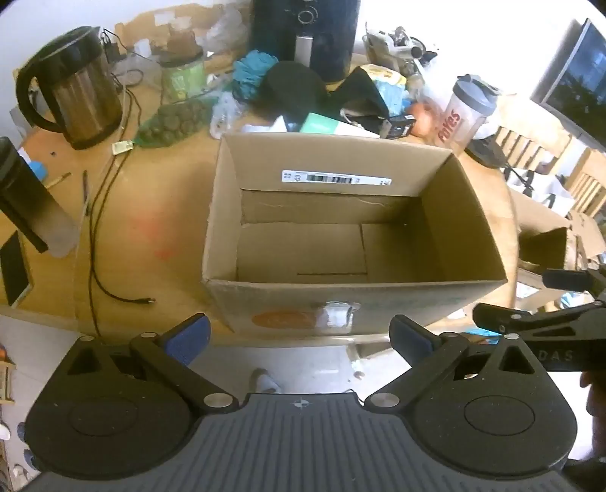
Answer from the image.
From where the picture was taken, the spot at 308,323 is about 263 mm away.
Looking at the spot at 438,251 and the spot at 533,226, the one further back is the spot at 533,226.
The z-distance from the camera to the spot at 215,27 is 567 mm.
